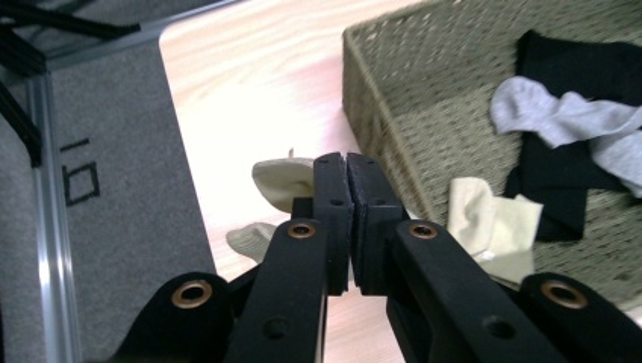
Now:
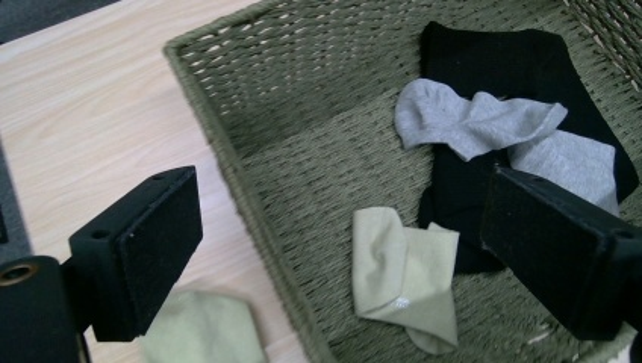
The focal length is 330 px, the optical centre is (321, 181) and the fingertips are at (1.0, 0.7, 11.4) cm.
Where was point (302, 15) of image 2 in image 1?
[439, 16]
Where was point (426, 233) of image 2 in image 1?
[513, 202]
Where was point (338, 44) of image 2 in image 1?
[453, 42]
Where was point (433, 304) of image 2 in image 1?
[515, 259]
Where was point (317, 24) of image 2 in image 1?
[446, 24]
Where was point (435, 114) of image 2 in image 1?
[529, 106]
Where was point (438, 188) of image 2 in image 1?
[525, 168]
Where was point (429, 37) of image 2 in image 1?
[526, 42]
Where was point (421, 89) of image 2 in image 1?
[518, 85]
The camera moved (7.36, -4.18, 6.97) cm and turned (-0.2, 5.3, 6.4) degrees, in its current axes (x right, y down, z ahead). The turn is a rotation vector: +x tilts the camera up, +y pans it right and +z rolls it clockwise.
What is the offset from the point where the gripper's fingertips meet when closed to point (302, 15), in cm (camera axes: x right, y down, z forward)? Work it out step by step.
Match in image 1: (439, 16)
Lens distortion: small
Without the rotation = (439, 16) rotated by (0.2, -5.3, -6.4) degrees = (387, 9)
Disparity in x = 387 - 302 = 85 px
Pixels from centre = 387 - 321 = 66 px
Depth = (focal length * move right - pixels from centre * move ahead) / disparity = (330 * 7.36 - 66 * 6.97) / 85 = (2428.8 - 460.02) / 85 = 1968.78 / 85 = 23.2 cm
Right of the camera = (x - centre x) * depth / focal length = (302 - 321) * 23.2 / 330 = -1.3 cm
Down from the camera = (y - centre y) * depth / focal length = (15 - 181) * 23.2 / 330 = -11.7 cm
From the fingertips = (right, down, depth) - fingertips = (-1.3, -11.7, 23.2) - (1.0, 0.7, 11.4) = (-2.3, -12.4, 11.8) cm
Between the fingers? no
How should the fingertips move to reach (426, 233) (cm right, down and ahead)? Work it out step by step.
Match in image 1: (513, 202)
Lens distortion: small
Without the rotation = (513, 202) rotated by (0.2, -5.3, -6.4) degrees = (475, 181)
Disparity in y = 181 - 233 = -52 px
Pixels from centre = 181 - 181 = 0 px
Depth = (focal length * move down - pixels from centre * move ahead) / disparity = (330 * (-4.18) - 0 * 6.97) / (-52) = (-1379.4 - 0) / (-52) = -1379.4 / (-52) = 26.5 cm
Right of the camera = (x - centre x) * depth / focal length = (426 - 321) * 26.5 / 330 = 8.4 cm
Down from the camera = (y - centre y) * depth / focal length = (233 - 181) * 26.5 / 330 = 4.2 cm
From the fingertips = (right, down, depth) - fingertips = (8.4, 4.2, 26.5) - (1.0, 0.7, 11.4) = (7.4, 3.5, 15.1) cm
Between the fingers? no
